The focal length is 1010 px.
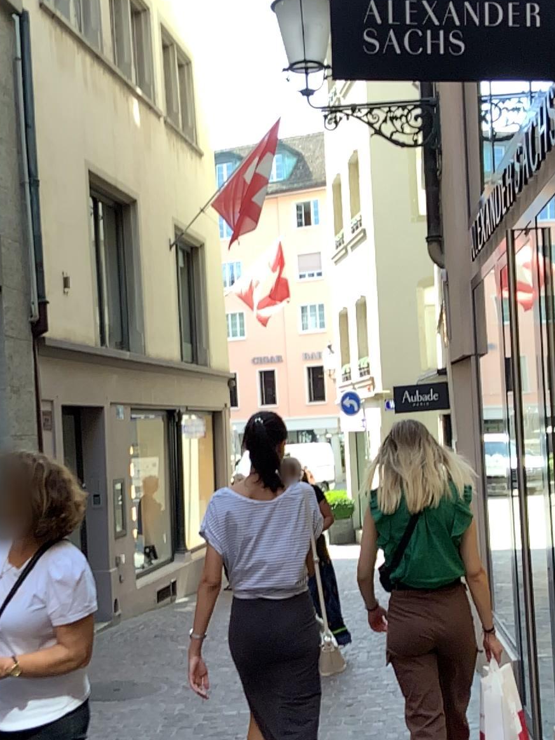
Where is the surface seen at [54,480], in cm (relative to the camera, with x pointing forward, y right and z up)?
(305, -66, -33)

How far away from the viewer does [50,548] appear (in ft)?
9.95

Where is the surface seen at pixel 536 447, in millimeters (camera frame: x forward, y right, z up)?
(4443, 1152, -346)

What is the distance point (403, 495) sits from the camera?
371 cm

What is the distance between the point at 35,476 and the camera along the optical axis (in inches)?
119

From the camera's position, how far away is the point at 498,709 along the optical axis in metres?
3.65

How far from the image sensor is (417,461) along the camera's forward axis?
3.70 meters

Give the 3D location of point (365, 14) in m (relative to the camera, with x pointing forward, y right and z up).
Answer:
(2.74, 0.23, 0.94)

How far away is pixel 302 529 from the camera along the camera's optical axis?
3715mm

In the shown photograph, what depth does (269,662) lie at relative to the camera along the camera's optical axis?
3701 mm

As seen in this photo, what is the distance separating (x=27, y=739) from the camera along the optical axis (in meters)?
3.00

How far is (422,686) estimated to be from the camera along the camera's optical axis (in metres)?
3.59
